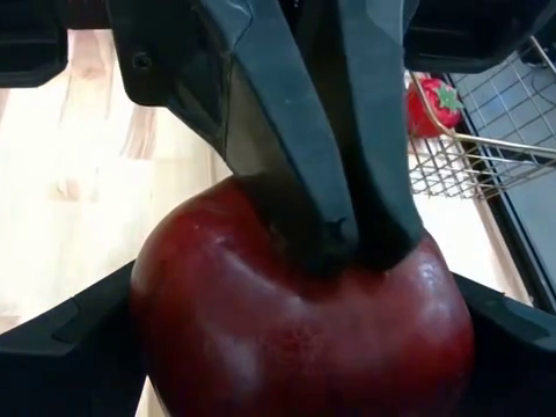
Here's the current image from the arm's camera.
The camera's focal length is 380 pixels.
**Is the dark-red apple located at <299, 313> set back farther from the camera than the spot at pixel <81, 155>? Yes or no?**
No

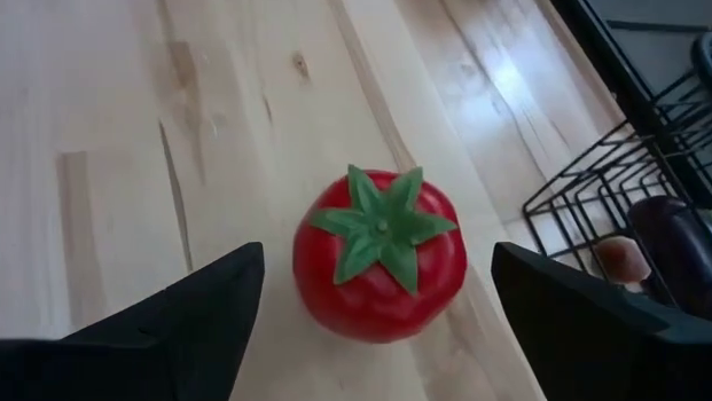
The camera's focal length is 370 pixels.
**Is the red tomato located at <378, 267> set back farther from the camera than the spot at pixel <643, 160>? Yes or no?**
No

